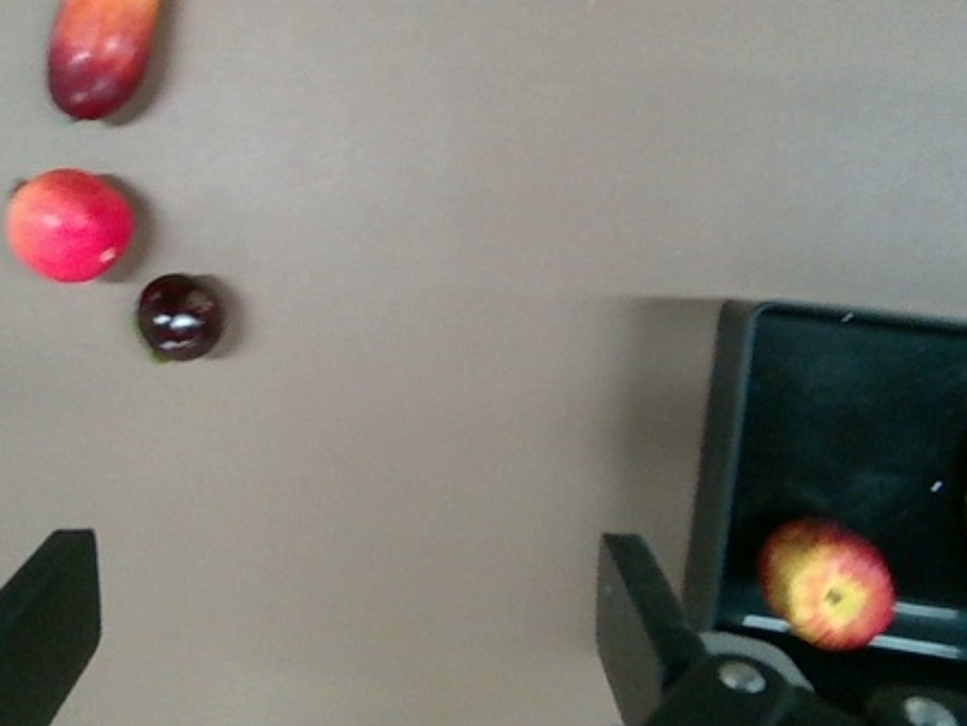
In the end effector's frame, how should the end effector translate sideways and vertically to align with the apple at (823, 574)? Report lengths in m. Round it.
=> right 0.26 m and down 0.16 m
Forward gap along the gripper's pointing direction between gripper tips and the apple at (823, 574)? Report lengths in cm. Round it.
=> 32 cm
